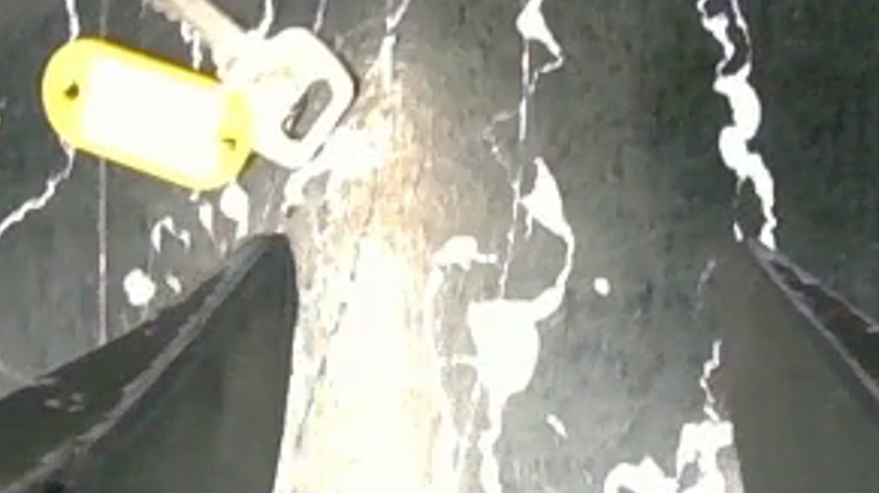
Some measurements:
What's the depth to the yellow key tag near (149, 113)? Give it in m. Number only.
0.240

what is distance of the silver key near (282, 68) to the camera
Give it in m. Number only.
0.235

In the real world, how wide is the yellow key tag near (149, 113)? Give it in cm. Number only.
2.2

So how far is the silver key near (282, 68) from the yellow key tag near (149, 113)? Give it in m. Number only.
0.030

